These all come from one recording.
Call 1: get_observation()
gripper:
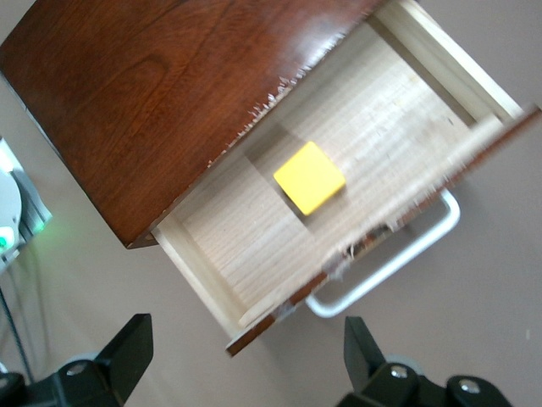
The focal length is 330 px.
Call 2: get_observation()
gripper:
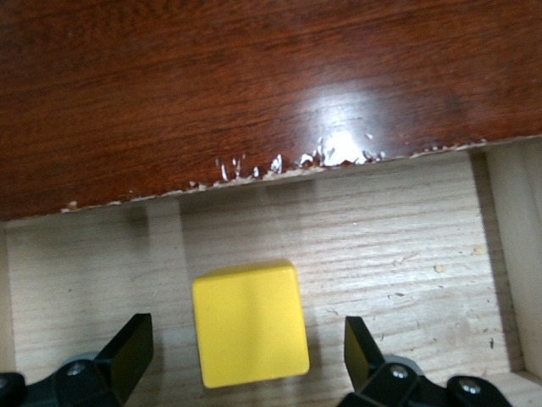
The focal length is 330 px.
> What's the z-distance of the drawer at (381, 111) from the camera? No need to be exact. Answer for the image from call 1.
33 cm.
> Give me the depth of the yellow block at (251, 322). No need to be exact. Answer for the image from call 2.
15 cm.
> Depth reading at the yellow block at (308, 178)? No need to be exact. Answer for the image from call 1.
30 cm or so.
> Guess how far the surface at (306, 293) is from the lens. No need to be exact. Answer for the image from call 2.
Estimated at 20 cm.
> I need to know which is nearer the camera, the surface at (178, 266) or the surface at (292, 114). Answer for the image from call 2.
Closer: the surface at (292, 114)
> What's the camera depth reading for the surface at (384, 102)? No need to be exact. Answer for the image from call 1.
I'd estimate 33 cm.
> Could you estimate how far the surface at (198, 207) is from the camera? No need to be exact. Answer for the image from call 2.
Roughly 20 cm.
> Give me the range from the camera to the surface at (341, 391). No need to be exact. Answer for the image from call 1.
Roughly 46 cm.
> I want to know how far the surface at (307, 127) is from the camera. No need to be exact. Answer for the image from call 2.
Estimated at 12 cm.
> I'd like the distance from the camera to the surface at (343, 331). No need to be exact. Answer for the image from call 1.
That's 46 cm.
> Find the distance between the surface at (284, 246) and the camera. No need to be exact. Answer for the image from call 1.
35 cm or so.
